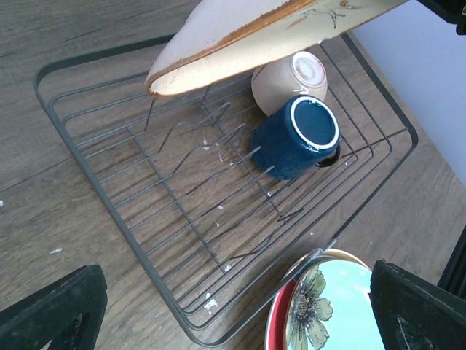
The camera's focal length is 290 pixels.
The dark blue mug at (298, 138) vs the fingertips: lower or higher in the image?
higher
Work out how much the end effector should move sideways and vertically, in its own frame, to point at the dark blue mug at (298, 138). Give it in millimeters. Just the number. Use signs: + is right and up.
(70, -24)
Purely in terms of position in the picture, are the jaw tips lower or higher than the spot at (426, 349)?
higher
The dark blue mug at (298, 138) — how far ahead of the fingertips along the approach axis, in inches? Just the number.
9.3
